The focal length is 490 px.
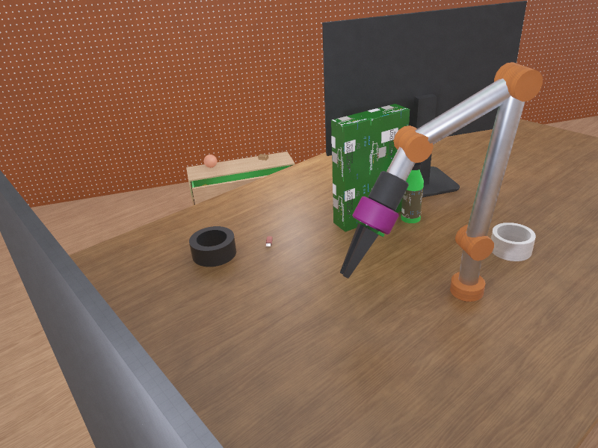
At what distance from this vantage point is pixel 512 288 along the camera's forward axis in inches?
42.25

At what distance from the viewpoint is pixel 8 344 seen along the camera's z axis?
2200 millimetres

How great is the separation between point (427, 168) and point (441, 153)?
0.278m

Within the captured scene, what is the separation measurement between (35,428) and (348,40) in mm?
1736

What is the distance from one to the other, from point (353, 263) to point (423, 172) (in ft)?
2.080

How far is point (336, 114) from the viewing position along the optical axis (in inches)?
52.22

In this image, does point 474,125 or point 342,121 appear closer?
point 342,121

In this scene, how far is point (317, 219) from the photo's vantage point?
1.370 m

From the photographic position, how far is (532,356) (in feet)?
2.976

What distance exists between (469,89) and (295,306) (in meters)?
0.817

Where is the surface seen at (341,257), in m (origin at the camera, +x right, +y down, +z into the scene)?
(0.104, 0.083, 1.206)

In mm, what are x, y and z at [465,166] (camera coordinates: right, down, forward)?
(541, -186, 1600)

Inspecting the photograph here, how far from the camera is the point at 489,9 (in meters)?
1.293

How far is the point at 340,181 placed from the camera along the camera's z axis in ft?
4.087

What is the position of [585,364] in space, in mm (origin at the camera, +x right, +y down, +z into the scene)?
(516, 252, 886)

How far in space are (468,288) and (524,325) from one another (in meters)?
0.126

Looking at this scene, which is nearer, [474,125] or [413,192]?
[413,192]

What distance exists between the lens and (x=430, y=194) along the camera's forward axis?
1.441 metres

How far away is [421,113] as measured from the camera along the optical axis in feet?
4.467

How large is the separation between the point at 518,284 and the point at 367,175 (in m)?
0.437

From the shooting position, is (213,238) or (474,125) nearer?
(213,238)

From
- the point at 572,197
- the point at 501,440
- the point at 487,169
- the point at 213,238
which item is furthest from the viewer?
the point at 572,197

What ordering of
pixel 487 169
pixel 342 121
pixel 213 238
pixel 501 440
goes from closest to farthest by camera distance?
pixel 501 440, pixel 487 169, pixel 342 121, pixel 213 238
